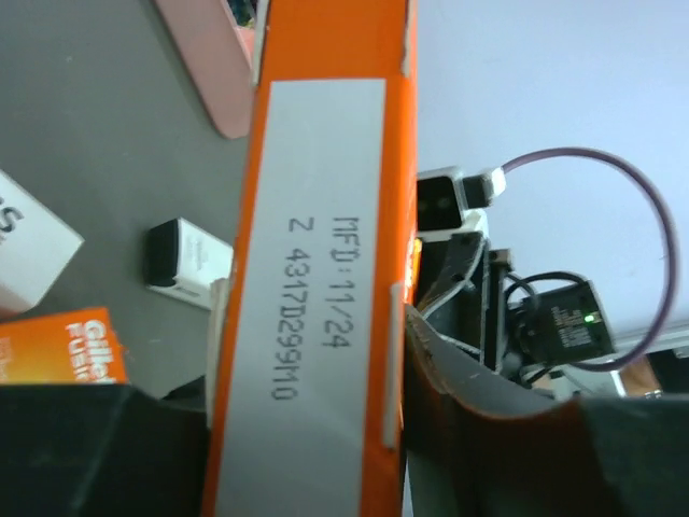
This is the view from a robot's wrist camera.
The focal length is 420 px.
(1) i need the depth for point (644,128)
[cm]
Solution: ~60.8 cm
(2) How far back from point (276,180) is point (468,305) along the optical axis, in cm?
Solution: ~17.2 cm
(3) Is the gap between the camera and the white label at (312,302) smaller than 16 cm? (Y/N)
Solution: Y
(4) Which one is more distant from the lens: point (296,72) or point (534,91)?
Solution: point (534,91)
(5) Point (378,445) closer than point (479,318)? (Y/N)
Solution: Y
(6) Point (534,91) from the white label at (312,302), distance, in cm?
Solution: ~66.4 cm
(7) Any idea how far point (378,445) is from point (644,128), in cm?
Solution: ~72.0 cm
